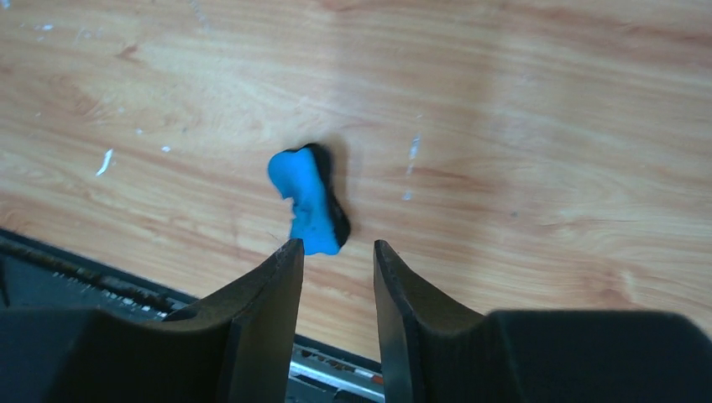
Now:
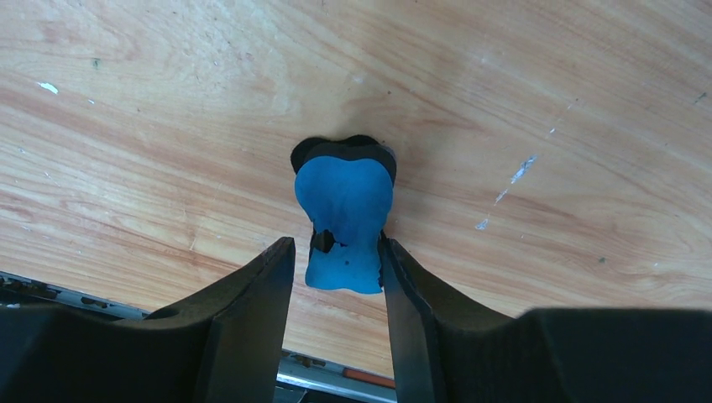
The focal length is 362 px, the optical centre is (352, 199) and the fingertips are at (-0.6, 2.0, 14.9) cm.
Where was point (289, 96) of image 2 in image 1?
[269, 128]
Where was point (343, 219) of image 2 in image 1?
[300, 193]
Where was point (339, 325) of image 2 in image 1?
[340, 306]
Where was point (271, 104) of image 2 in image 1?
[262, 135]
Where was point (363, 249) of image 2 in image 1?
[319, 214]
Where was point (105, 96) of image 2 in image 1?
[188, 148]
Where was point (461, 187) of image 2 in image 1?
[381, 168]
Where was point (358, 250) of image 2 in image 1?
[316, 216]
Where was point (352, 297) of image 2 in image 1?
[340, 275]
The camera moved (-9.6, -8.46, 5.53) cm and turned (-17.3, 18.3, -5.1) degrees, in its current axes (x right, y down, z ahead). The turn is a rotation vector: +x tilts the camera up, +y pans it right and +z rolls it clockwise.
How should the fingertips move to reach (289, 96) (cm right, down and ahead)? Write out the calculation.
Same point in image 1: (269, 128)
Lens distortion: small
With the camera's turn undone = (269, 128) rotated by (17.3, -18.3, 5.1) degrees = (125, -35)
Parallax in x = 125 - 289 = -164 px
Pixels from centre = 125 - 352 = -227 px
Depth = (focal length × move right - pixels from centre × move ahead) / parallax = (362 × (-9.6) - (-227) × 5.53) / (-164) = (-3475.2 - (-1255.31)) / (-164) = -2219.89 / (-164) = 13.5 cm
Right of the camera = (x - centre x) × depth / focal length = (289 - 352) × 13.5 / 362 = -2.3 cm
Down from the camera = (y - centre y) × depth / focal length = (96 - 199) × 13.5 / 362 = -3.8 cm
Offset = (right, down, depth) - fingertips = (-2.3, -3.8, 13.5) - (-0.6, 2.0, 14.9) = (-1.7, -5.8, -1.4) cm
Would the fingertips close on that exact spot? no
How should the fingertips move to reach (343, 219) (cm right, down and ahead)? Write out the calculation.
Same point in image 1: (300, 193)
Lens distortion: small
With the camera's turn undone = (300, 193) rotated by (17.3, -18.3, 5.1) degrees = (170, 60)
Parallax in x = 170 - 343 = -173 px
Pixels from centre = 170 - 352 = -182 px
Depth = (focal length × move right - pixels from centre × move ahead) / parallax = (362 × (-9.6) - (-182) × 5.53) / (-173) = (-3475.2 - (-1006.46)) / (-173) = -2468.74 / (-173) = 14.3 cm
Right of the camera = (x - centre x) × depth / focal length = (343 - 352) × 14.3 / 362 = -0.4 cm
Down from the camera = (y - centre y) × depth / focal length = (219 - 199) × 14.3 / 362 = 0.8 cm
Offset = (right, down, depth) - fingertips = (-0.4, 0.8, 14.3) - (-0.6, 2.0, 14.9) = (0.2, -1.2, -0.6) cm
Would the fingertips close on that exact spot? maybe
